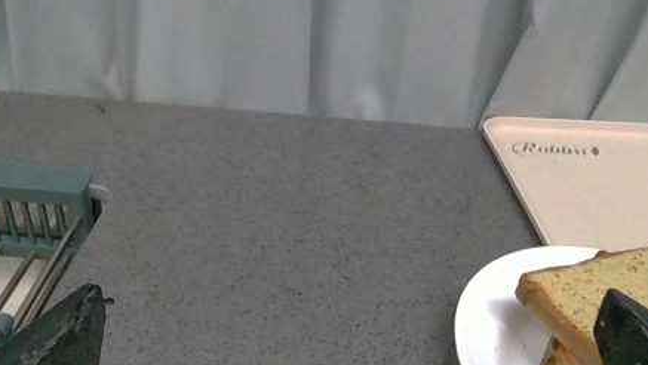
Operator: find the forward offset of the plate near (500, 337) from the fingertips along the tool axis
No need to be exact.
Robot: Roughly 9 in.
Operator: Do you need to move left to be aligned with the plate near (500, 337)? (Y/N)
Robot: N
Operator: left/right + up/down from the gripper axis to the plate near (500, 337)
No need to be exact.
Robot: 5 in to the right, 8 in down.
